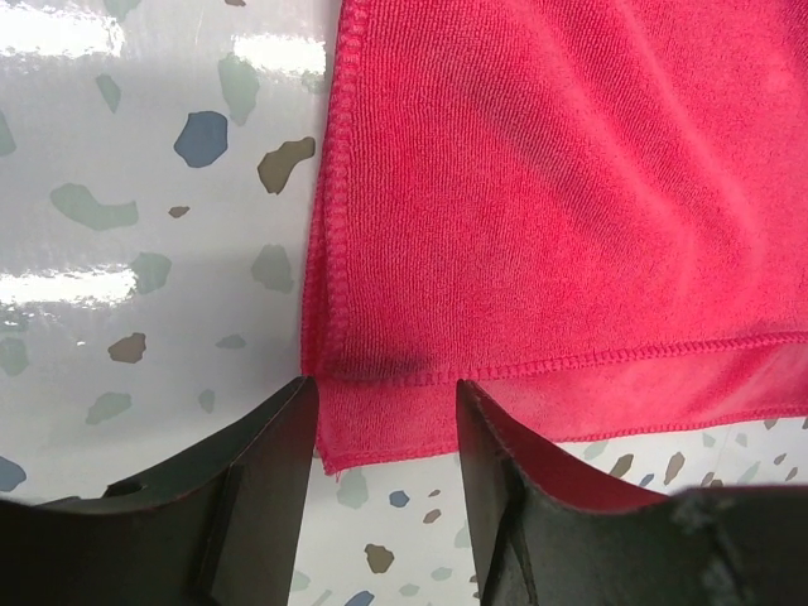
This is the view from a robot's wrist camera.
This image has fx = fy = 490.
- Does the TCP fall short of the pink towel at 562,205 after 10 centimetres along its heading? Yes or no?
- No.
- Is the pink towel at 562,205 left or right of the gripper, and by how much?
- Right by 6.0 centimetres.
